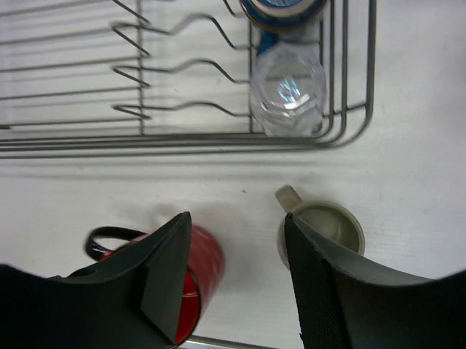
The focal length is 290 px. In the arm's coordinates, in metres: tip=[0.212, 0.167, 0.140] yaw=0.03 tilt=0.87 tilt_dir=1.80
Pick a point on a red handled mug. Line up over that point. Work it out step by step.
Red handled mug: pixel (206, 261)
Going straight down, the gripper lands at: (268, 193)
Offset right in the image ≈ -0.046 m
Offset up in the image ≈ -0.055 m
Image right, in the arm's axes = (cos(yaw), sin(yaw)) = (cos(0.03), sin(0.03)) = (1.000, 0.030)
Image up, in the arm's axes = (-sin(yaw), cos(yaw)) = (-0.030, 1.000)
Move = offset right × image right + offset up × image up = -0.046 × (1.000, 0.030) + (-0.055) × (-0.030, 1.000) = (-0.044, -0.056) m
Goal = tip + move = (0.212, 0.167) + (-0.044, -0.056) = (0.168, 0.111) m
Distance to move = √((-0.044)² + (-0.056)²) = 0.071 m
Already lined up (within 0.02 m)? 0.071 ≥ 0.02, so no
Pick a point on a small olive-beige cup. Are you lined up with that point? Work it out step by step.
Small olive-beige cup: pixel (330, 219)
Going straight down, the gripper lands at: (268, 193)
Offset right in the image ≈ 0.056 m
Offset up in the image ≈ -0.022 m
Image right, in the arm's axes = (cos(yaw), sin(yaw)) = (cos(0.03), sin(0.03)) = (1.000, 0.030)
Image up, in the arm's axes = (-sin(yaw), cos(yaw)) = (-0.030, 1.000)
Move = offset right × image right + offset up × image up = 0.056 × (1.000, 0.030) + (-0.022) × (-0.030, 1.000) = (0.057, -0.020) m
Goal = tip + move = (0.212, 0.167) + (0.057, -0.020) = (0.269, 0.147) m
Distance to move = √(0.057² + (-0.020)²) = 0.060 m
Lined up (within 0.02 m)? 0.060 ≥ 0.02, so no
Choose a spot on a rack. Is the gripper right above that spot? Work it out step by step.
Rack: pixel (41, 137)
Going straight down, the gripper lands at: (268, 193)
Offset right in the image ≈ -0.265 m
Offset up in the image ≈ 0.060 m
Image right, in the arm's axes = (cos(yaw), sin(yaw)) = (cos(0.03), sin(0.03)) = (1.000, 0.030)
Image up, in the arm's axes = (-sin(yaw), cos(yaw)) = (-0.030, 1.000)
Move = offset right × image right + offset up × image up = -0.265 × (1.000, 0.030) + 0.060 × (-0.030, 1.000) = (-0.267, 0.052) m
Goal = tip + move = (0.212, 0.167) + (-0.267, 0.052) = (-0.055, 0.219) m
Distance to move = √((-0.267)² + 0.052²) = 0.272 m
Lined up (within 0.02 m)? 0.272 ≥ 0.02, so no
